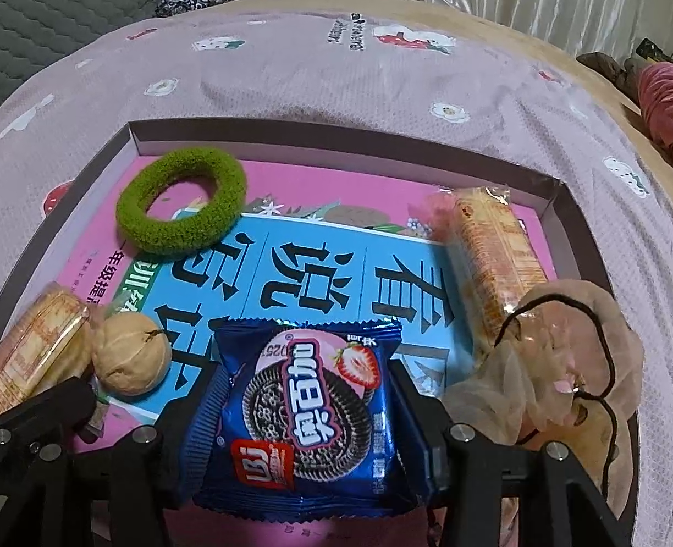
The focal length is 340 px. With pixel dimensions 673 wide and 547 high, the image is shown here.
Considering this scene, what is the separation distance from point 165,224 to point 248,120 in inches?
3.50

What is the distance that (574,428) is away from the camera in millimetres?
85

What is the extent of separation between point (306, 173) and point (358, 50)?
0.263 m

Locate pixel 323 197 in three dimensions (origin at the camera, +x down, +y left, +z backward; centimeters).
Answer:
(-4.4, 0.7, -19.1)

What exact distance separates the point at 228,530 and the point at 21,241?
0.222 meters

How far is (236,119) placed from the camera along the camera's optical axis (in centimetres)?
19.1

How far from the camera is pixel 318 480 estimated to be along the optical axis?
8.2 cm

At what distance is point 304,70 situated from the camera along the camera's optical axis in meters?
0.291

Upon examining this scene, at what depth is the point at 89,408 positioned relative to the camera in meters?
0.098

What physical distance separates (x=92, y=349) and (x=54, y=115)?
33.4 centimetres

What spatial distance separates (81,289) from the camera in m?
0.143

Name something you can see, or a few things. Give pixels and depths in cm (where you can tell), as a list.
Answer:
- walnut (133,361): 10.3 cm
- shallow box (337,137): 19.6 cm
- green ring (181,214)
- blue Oreo packet (309,419): 9.2 cm
- black cord (604,344)

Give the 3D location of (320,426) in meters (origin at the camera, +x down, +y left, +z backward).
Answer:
(0.044, 0.004, -0.091)

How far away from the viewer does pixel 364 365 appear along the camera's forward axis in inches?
4.05

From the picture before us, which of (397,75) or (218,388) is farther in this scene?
(397,75)

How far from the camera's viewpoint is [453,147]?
18.9cm

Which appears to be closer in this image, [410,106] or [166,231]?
[166,231]

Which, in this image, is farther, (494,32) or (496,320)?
(494,32)
